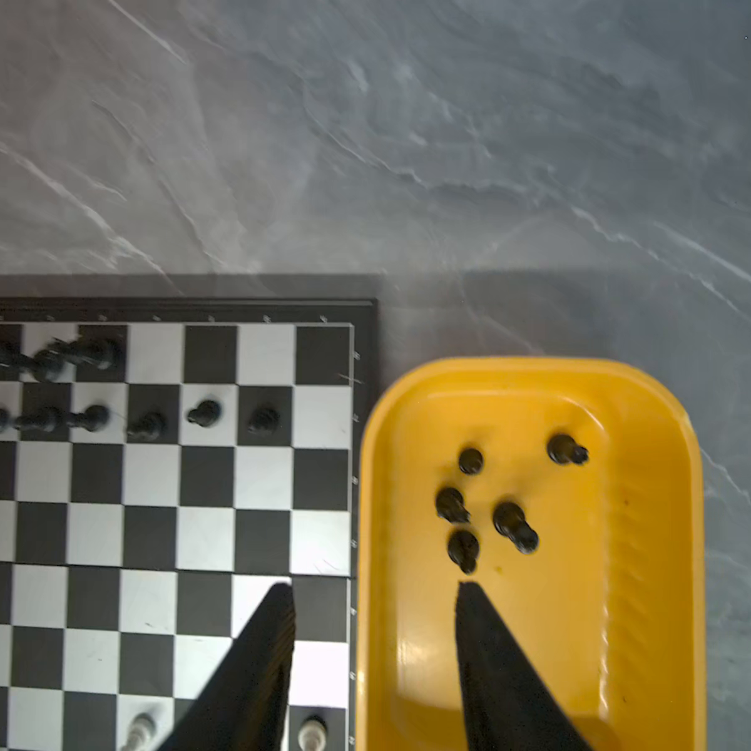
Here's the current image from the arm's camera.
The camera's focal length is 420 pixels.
1. quick one: does the yellow tray seen at (597, 603) move right or left to get to the board seen at (89, 556)?
Left
2. If the gripper moves 2 inches straight forward, do its fingertips overshoot the position level with the yellow tray seen at (597, 603)? Answer yes or no.
No
